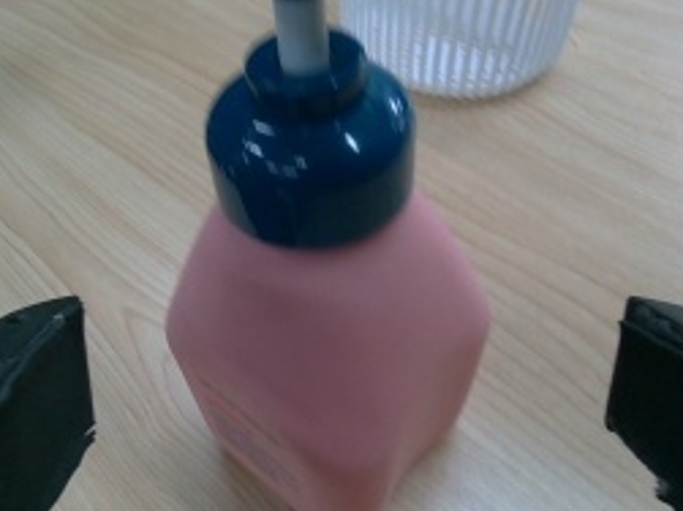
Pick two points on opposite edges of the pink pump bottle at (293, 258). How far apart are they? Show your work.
True size ≈ 6.4 cm
Edges: (169, 307), (428, 206)
Apparent size = √((428 − 169)² + (307 − 206)²) = 278 px
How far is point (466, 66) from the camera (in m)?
0.287
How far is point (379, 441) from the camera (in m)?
0.129
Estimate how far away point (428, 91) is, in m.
0.305
